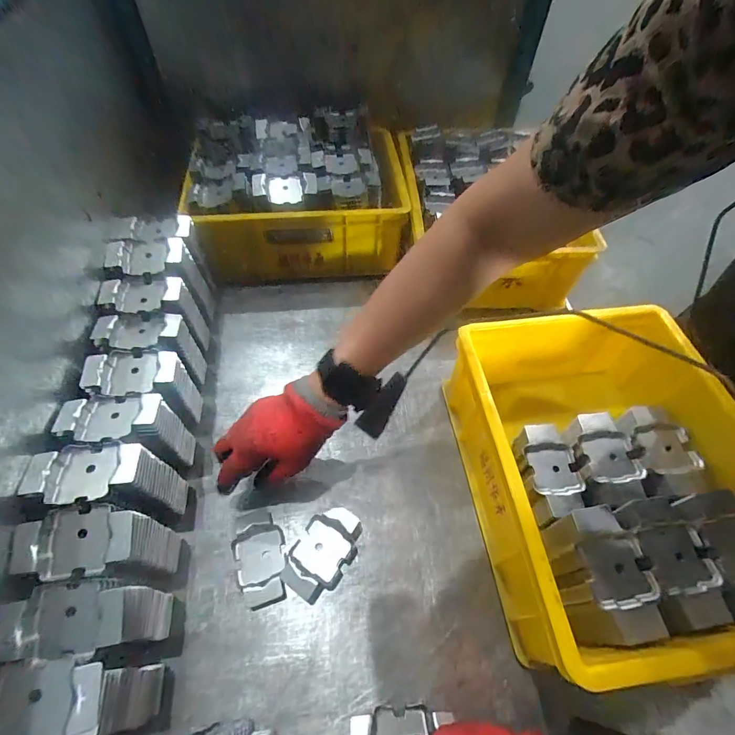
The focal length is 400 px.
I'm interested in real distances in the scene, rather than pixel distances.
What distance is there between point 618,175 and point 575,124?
0.038 meters

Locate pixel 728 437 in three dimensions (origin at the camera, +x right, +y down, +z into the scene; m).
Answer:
(0.365, 0.070, 0.401)

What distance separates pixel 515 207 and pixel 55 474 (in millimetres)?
431

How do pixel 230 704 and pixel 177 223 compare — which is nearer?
pixel 230 704

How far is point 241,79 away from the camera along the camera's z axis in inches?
26.36

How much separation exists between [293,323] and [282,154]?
0.849 ft

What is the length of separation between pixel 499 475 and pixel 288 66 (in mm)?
711

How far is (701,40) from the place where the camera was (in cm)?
16.8

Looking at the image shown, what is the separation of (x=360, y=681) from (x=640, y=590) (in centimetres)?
26.2

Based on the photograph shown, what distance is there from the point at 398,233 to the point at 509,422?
31.7 cm

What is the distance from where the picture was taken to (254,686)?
14.36 inches

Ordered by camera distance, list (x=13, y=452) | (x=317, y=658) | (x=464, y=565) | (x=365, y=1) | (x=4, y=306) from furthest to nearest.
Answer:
1. (x=365, y=1)
2. (x=4, y=306)
3. (x=464, y=565)
4. (x=317, y=658)
5. (x=13, y=452)

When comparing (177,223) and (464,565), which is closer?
(464,565)

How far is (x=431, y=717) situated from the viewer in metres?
0.350

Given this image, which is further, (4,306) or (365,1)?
(365,1)

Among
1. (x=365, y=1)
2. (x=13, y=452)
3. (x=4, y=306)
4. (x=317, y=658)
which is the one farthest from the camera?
(x=365, y=1)

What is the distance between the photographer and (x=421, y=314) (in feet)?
1.136

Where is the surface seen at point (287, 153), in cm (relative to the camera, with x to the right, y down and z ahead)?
(-12.3, -32.8, 60.7)

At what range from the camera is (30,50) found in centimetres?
44.5

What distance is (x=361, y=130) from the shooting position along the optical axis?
0.659 metres

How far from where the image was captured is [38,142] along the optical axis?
0.551m

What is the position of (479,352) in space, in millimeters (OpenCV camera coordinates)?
(136, -19, 479)

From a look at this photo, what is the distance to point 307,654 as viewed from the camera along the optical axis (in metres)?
0.380
